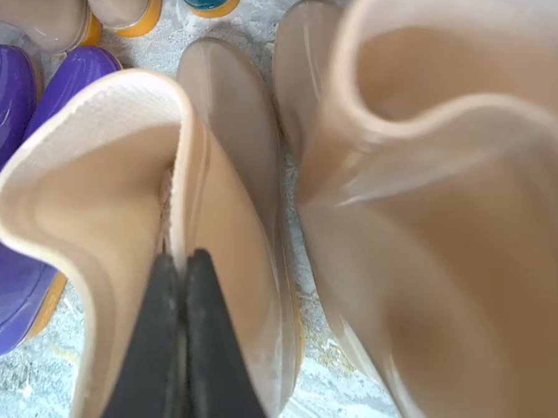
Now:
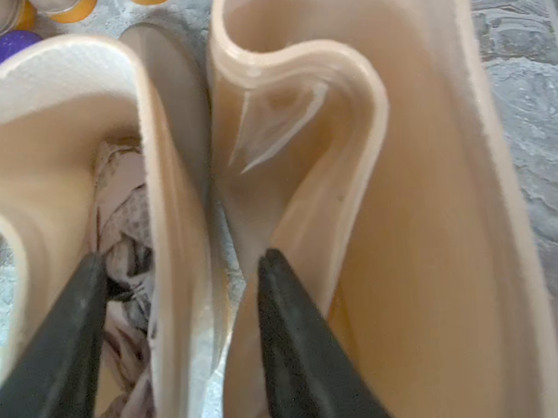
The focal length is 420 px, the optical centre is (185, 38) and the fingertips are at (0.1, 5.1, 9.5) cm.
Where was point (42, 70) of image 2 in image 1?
[108, 104]
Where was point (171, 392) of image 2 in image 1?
out of view
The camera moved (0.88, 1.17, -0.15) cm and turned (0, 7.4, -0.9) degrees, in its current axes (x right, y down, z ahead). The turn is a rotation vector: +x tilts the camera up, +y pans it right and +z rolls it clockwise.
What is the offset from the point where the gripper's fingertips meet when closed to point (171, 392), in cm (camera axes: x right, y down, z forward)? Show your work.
Same point in image 1: out of view, so can't triangulate
Depth ≈ 8.6 cm
Right of the camera ≈ -0.3 cm
Down from the camera ≈ 6.8 cm
Offset = (right, down, depth) - fingertips = (-0.3, 6.8, 8.6) - (0.1, 5.1, 9.5) = (-0.4, 1.7, -0.9) cm
Between the fingers? maybe
